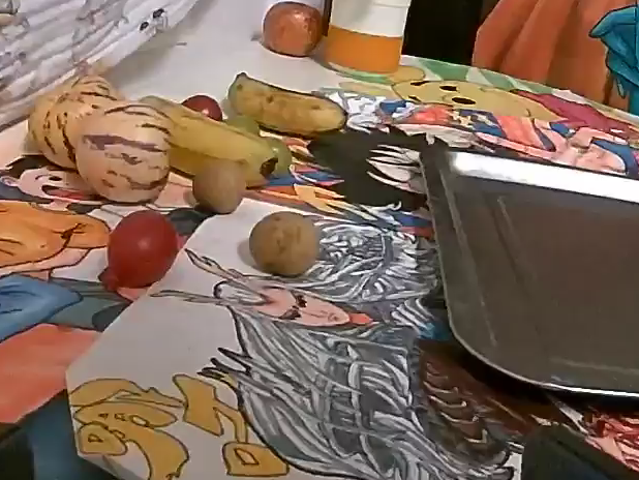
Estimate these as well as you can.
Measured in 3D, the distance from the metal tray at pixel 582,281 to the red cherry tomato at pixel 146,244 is 21.9 centimetres.
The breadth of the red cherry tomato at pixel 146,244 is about 2.7 centimetres.
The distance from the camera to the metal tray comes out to 36.9 centimetres.
